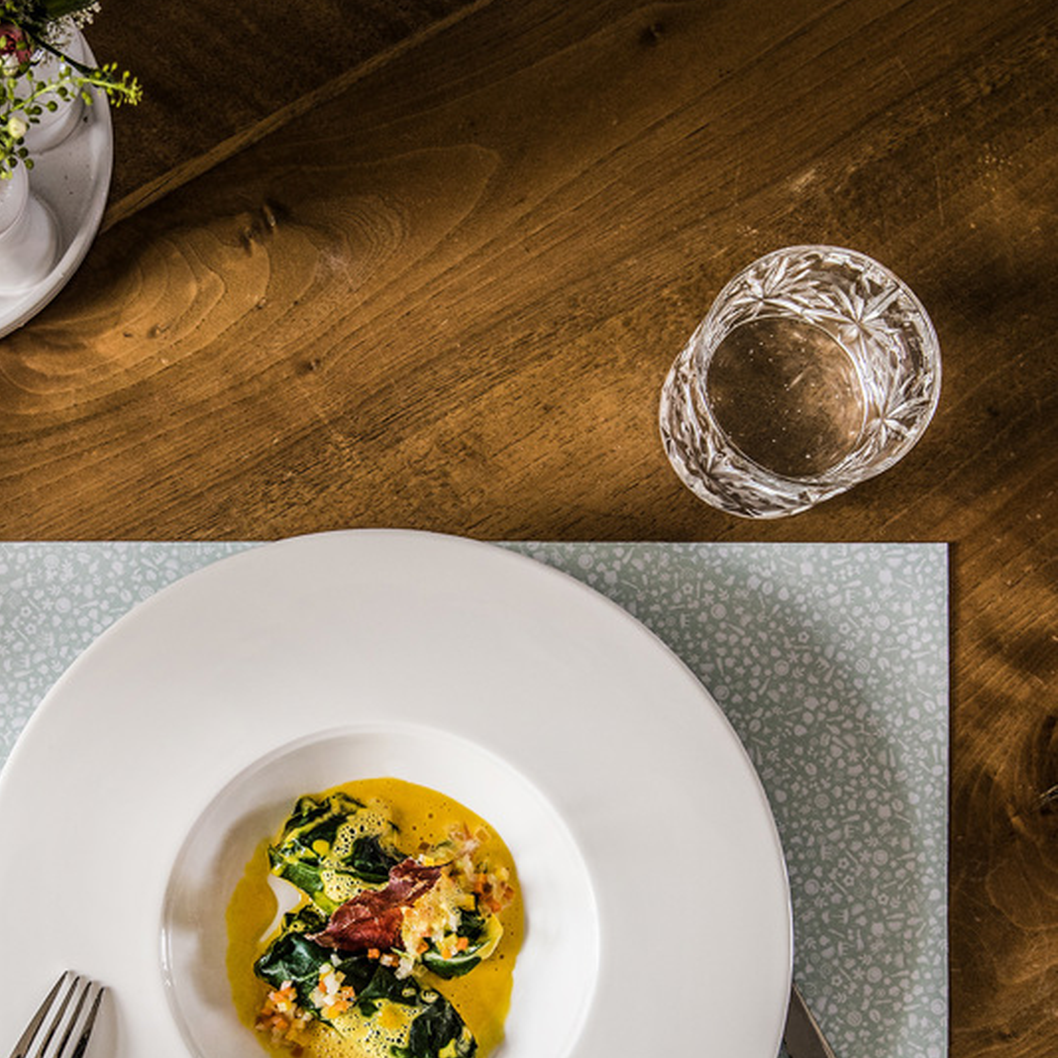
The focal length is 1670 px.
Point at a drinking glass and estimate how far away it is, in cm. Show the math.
Pixel: (799, 383)
Opposite edges: (686, 482), (908, 290)
Apparent size = sqrt((908 - 686)^2 + (482 - 290)^2) = 294 px
Real size: about 11.3 cm
Distance = focal length * real size / apparent size = 1670 * 11.3 / 294 = 64.2 cm
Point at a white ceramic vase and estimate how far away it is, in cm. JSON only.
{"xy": [10, 242], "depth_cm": 59.9}
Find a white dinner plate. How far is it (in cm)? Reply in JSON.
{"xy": [587, 965], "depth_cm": 61.0}
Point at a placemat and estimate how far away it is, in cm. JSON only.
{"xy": [712, 607], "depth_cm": 64.9}
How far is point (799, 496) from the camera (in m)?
0.625
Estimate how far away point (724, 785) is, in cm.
59.6
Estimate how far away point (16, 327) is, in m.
0.642
